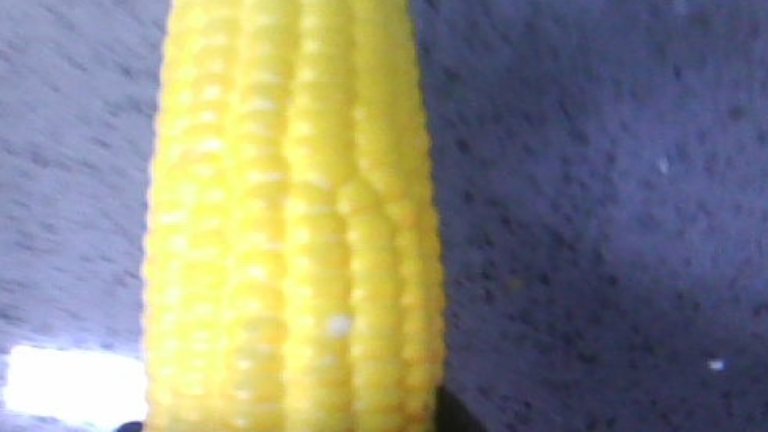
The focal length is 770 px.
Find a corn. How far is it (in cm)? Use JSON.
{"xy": [293, 270], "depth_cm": 9.5}
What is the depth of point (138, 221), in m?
0.191
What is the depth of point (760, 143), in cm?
17.0
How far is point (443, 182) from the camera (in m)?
0.180
